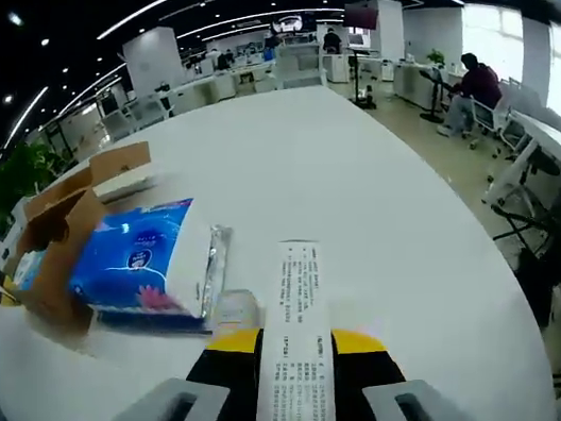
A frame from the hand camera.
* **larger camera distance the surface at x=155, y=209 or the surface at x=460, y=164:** surface at x=460, y=164
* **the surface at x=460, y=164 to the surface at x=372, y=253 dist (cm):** 226
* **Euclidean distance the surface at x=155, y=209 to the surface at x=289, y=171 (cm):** 20
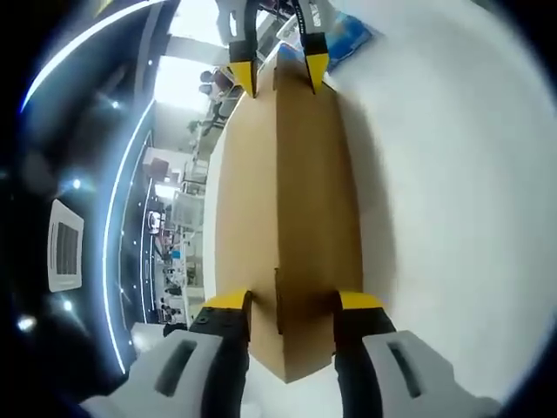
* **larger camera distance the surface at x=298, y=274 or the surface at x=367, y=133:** surface at x=367, y=133
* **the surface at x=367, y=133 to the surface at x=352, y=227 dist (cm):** 9
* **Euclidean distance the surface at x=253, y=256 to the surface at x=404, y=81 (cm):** 20
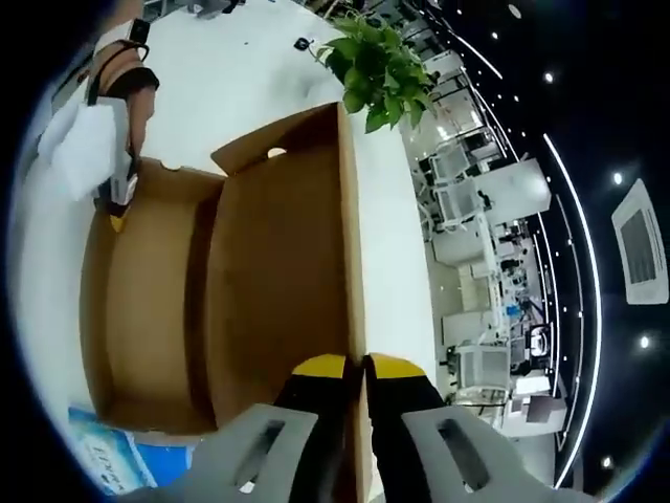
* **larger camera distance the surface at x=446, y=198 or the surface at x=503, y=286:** surface at x=503, y=286
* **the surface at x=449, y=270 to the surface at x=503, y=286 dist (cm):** 174
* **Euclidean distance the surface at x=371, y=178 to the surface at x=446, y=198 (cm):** 217
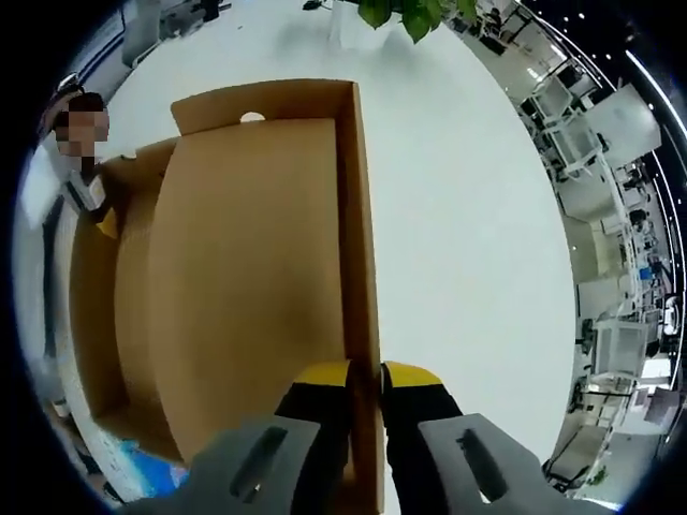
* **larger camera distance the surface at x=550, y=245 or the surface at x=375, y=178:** surface at x=550, y=245
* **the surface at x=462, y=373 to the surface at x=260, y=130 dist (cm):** 38
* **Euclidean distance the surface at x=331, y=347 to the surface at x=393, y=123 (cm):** 34
